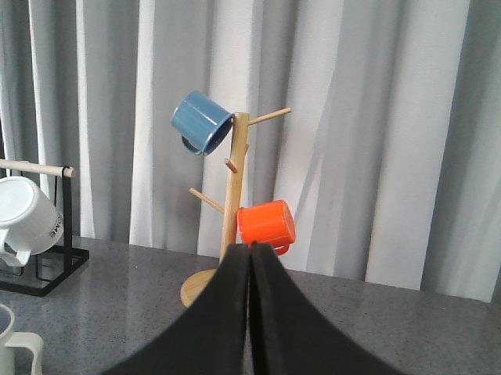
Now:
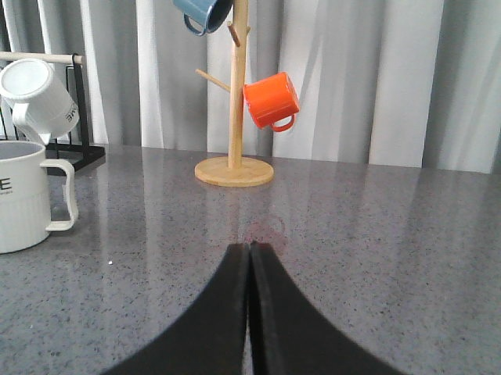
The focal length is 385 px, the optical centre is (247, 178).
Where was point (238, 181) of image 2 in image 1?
hidden
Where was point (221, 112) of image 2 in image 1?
[215, 215]
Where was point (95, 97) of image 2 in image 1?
[86, 191]
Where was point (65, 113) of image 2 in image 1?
[48, 231]
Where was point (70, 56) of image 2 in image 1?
[60, 169]
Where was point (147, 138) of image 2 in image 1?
[135, 238]
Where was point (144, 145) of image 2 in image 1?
[132, 244]
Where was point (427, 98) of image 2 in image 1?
[428, 223]
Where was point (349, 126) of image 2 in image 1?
[346, 241]
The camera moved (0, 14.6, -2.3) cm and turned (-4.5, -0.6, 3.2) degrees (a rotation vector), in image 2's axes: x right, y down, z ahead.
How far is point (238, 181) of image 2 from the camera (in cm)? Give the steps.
Match in image 1: hidden, so can't triangulate
Depth by eye ~ 58.7 cm
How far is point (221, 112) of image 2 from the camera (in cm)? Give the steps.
Match in image 1: (215, 215)
Lens distortion: small
Without the rotation = (215, 215) rotated by (4.5, 0.6, -3.2) degrees = (220, 186)
Shift in y = 186 - 112 = 74 px
Pixels from centre = 186 - 178 = 8 px
Depth = (focal length * move down - pixels from centre * move ahead) / shift = (385 * 14.6 - 8 * (-2.3)) / 74 = (5621 - (-18.4)) / 74 = 5639.4 / 74 = 76.2 cm
